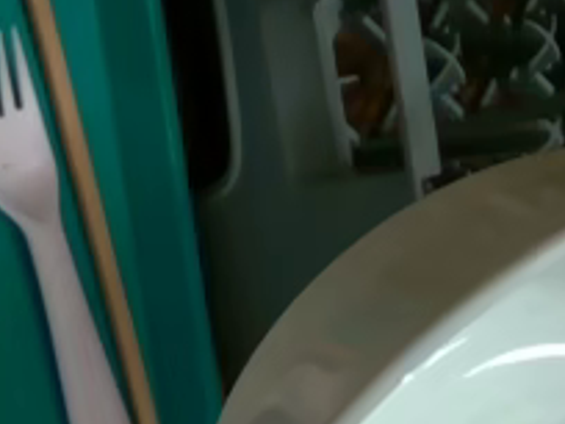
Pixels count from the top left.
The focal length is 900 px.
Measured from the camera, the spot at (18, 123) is 266 millimetres away.
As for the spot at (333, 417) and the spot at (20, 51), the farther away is the spot at (20, 51).
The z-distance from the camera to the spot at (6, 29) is 268 millimetres.
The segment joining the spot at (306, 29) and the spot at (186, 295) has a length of 92 millimetres.
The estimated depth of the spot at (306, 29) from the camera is 260 millimetres.
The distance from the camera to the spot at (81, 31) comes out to 284 millimetres.
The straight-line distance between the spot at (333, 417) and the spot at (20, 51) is 218 millimetres.
